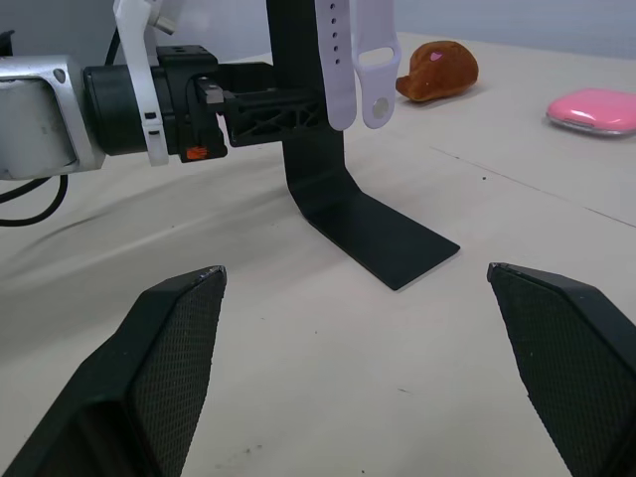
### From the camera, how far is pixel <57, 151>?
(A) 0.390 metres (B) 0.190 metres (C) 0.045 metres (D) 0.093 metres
(B) 0.190 metres

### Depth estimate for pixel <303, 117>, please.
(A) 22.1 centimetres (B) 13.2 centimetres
(A) 22.1 centimetres

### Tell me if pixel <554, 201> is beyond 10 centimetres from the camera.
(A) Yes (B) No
(A) Yes

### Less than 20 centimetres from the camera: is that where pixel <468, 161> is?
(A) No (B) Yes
(A) No

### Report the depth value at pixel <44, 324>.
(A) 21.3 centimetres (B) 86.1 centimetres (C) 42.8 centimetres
(A) 21.3 centimetres

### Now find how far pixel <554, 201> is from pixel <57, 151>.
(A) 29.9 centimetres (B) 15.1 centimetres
(A) 29.9 centimetres

